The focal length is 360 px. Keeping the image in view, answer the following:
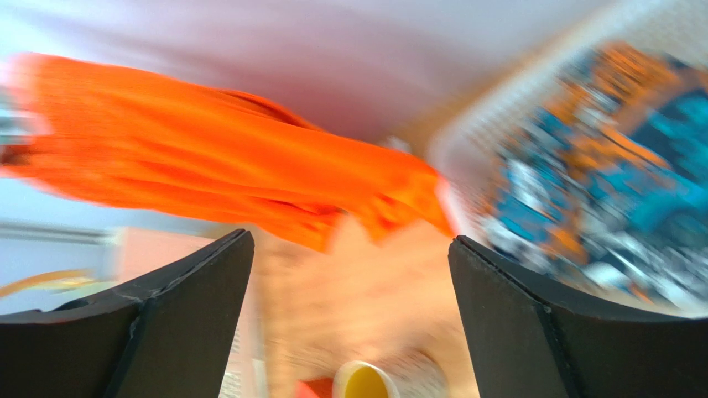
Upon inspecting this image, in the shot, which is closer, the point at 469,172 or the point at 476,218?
the point at 476,218

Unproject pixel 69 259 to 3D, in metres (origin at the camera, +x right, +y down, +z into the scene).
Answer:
(-0.653, 0.144, 0.822)

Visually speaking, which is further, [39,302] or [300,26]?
[39,302]

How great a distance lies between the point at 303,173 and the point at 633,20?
35.6 cm

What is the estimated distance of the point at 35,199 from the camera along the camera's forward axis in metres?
0.68

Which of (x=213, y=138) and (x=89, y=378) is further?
(x=213, y=138)

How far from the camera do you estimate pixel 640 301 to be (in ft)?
0.96

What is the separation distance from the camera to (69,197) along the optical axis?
43.1 centimetres

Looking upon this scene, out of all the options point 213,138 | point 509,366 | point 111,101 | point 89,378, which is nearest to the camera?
point 89,378

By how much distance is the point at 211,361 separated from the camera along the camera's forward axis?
0.11 metres

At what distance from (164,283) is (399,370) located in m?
0.41

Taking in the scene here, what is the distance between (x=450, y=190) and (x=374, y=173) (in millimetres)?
89

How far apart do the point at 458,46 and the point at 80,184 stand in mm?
488

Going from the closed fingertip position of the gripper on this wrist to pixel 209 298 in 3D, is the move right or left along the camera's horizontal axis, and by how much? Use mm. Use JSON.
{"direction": "left", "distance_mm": 42}

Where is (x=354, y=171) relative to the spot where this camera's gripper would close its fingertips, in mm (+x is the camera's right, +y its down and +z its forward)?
(6, -47, 262)

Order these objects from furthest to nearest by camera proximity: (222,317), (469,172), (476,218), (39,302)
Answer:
1. (39,302)
2. (469,172)
3. (476,218)
4. (222,317)

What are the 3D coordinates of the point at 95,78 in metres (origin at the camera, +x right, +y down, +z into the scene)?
(-0.205, -0.097, 0.285)

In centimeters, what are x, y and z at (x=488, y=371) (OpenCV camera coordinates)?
(4.1, 5.1, 10.5)

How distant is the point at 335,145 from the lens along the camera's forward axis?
37.5cm

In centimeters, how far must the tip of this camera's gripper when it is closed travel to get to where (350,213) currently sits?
47.9

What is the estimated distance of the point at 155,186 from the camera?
0.42 metres

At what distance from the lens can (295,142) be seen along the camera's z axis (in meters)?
0.36

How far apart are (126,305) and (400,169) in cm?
37.1

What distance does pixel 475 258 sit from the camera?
0.11 m

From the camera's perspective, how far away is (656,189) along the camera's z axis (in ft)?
0.90

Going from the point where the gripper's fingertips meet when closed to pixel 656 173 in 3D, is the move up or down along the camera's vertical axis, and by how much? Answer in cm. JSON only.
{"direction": "up", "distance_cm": 3.6}

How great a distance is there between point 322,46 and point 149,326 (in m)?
0.41
